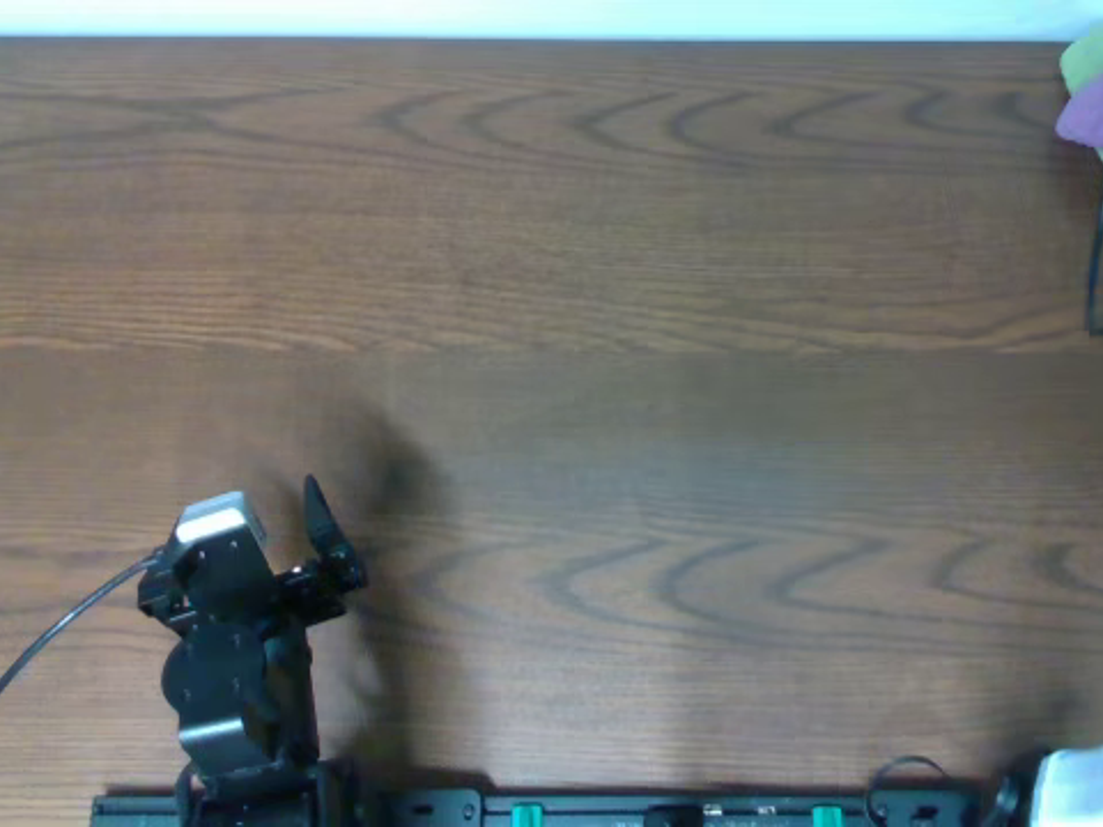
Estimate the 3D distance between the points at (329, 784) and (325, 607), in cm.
13.2
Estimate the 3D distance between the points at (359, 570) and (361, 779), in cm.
14.0
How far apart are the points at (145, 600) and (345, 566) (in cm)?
12.8
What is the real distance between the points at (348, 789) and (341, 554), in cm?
15.5
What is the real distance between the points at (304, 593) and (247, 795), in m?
0.132
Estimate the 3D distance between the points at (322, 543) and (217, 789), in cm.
16.8
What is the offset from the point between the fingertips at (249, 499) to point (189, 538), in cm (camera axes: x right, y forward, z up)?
-3.9, -1.1, -2.7
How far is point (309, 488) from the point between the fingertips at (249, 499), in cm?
5.1
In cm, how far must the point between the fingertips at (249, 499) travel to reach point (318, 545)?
9.1
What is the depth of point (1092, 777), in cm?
61.6
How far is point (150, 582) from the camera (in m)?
0.695
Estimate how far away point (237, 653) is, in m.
0.590
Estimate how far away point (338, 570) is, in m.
0.733
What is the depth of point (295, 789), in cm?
63.8
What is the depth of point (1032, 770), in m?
0.695
